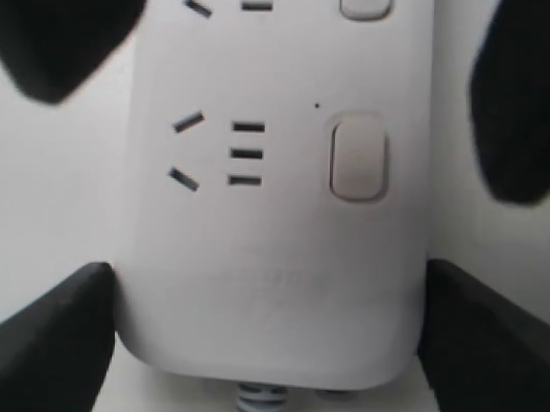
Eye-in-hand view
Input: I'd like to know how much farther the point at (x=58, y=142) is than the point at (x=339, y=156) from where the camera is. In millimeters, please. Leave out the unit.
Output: 33
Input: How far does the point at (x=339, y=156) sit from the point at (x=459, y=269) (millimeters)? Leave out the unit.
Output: 35
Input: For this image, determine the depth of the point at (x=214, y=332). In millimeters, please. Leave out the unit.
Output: 111
